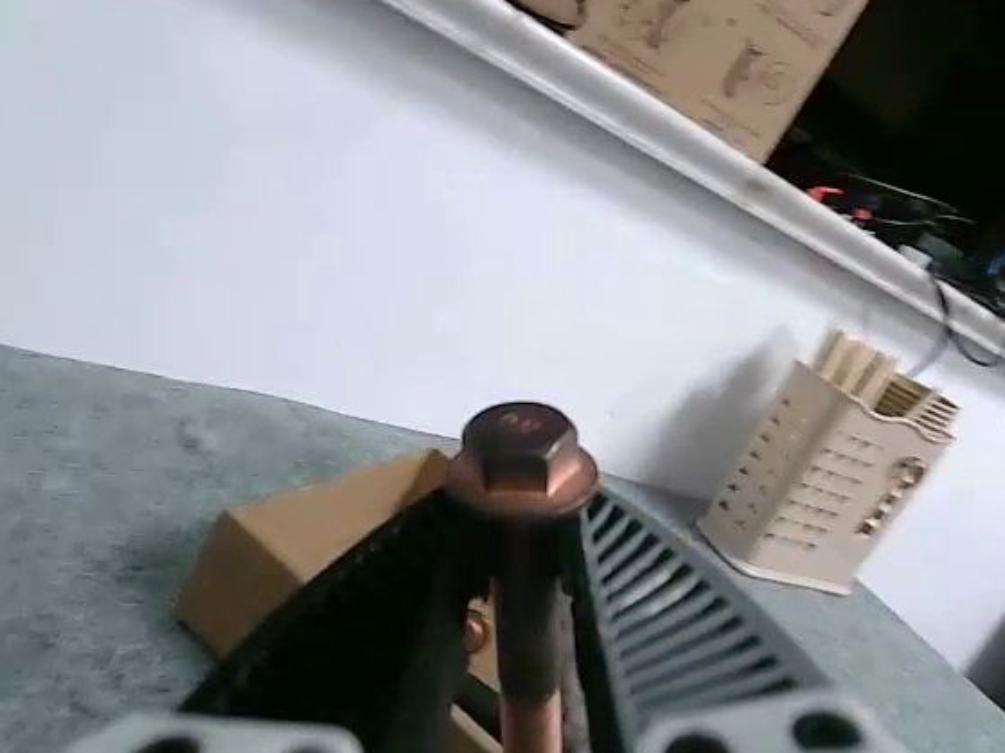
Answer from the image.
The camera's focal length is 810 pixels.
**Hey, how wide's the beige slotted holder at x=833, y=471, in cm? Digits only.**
13.5

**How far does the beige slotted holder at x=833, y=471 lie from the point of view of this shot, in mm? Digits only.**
610

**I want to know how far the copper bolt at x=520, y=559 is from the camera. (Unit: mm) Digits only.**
114

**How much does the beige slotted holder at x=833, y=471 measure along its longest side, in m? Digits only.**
0.198

